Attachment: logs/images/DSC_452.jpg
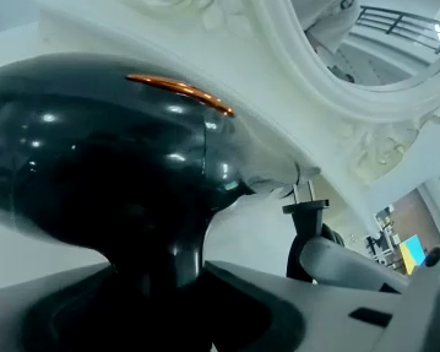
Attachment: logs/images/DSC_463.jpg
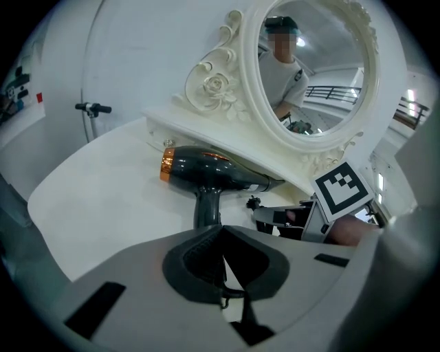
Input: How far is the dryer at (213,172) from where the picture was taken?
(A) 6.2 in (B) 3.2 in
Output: (A)
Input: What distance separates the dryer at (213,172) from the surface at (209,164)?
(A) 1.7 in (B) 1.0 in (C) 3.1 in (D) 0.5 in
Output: (D)
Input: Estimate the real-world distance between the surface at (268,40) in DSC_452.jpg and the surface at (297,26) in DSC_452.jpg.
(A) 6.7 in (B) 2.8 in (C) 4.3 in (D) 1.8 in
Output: (D)
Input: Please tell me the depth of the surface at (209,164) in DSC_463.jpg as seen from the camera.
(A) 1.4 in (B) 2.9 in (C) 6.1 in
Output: (C)
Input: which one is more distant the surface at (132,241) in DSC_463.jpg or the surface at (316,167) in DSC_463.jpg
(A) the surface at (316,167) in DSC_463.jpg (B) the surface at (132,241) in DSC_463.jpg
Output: (A)
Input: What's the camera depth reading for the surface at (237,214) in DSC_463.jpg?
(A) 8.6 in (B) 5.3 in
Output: (A)
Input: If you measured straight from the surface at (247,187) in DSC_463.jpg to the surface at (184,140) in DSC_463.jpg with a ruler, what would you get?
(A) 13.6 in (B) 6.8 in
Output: (B)
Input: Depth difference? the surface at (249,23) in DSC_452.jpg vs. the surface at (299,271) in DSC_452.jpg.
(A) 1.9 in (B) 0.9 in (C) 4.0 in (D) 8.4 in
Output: (C)
